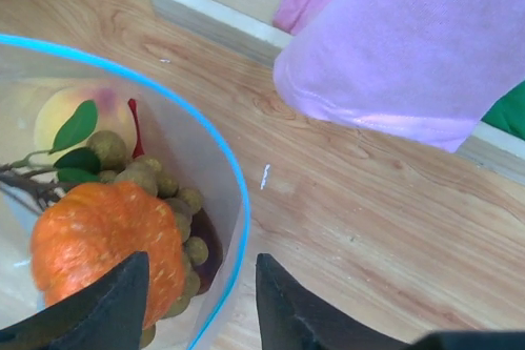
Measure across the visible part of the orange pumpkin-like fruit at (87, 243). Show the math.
Actual span: about 7.6 cm
Edge pixels: (32, 230), (183, 266)
Span in the image = sqrt((183 - 32)^2 + (266 - 230)^2) = 155 px
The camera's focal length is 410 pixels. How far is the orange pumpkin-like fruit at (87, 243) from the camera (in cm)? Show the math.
Distance = focal length * actual span / span in the image = 410 * 7.6 / 155 = 20.1 cm
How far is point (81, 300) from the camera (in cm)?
9.6
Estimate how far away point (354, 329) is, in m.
0.080
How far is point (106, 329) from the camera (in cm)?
9.4
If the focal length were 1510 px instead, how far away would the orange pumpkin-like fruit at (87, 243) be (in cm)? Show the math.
Distance = focal length * actual span / span in the image = 1510 * 7.6 / 155 = 74.0 cm
